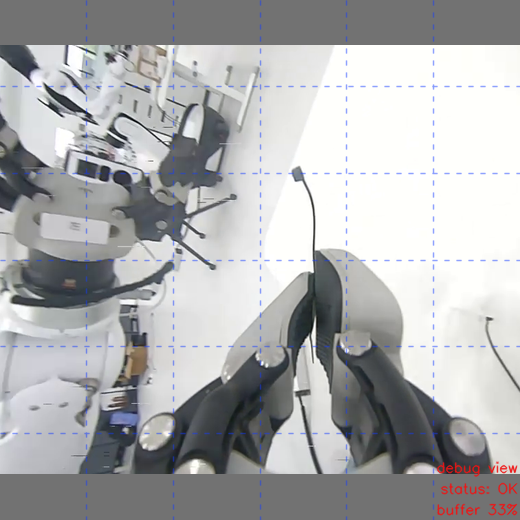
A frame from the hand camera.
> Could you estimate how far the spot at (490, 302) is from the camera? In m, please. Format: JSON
{"estimate_m": 0.205}
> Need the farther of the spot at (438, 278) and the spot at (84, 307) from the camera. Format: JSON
{"estimate": "spot at (84, 307)"}
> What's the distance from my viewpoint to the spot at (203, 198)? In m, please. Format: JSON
{"estimate_m": 3.202}
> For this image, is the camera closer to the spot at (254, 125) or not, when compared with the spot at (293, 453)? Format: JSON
{"estimate": false}
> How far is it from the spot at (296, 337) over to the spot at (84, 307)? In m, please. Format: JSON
{"estimate_m": 0.253}
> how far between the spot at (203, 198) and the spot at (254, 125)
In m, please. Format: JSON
{"estimate_m": 1.058}
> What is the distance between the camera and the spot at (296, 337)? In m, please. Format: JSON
{"estimate_m": 0.101}
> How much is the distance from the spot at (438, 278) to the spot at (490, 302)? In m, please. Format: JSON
{"estimate_m": 0.048}
